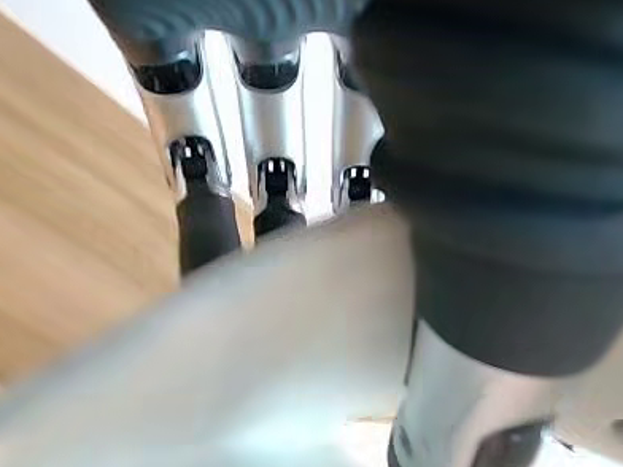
- Distance of the spot at column 321, row 339 from the lens, in meters? Leave out the unit.
= 0.074
- So how far away from us is the spot at column 275, row 399 in this picture, in meters? Leave out the unit.
= 0.082
- Which is at less depth: the spot at column 21, row 146 or the spot at column 223, row 366?
= spot at column 223, row 366
- Hey, which is nearer the camera, the spot at column 113, row 245 or the spot at column 371, row 389?
= spot at column 371, row 389
- What's the distance from my viewpoint to the spot at column 148, row 361, in meters? Leave out the unit.
= 0.076
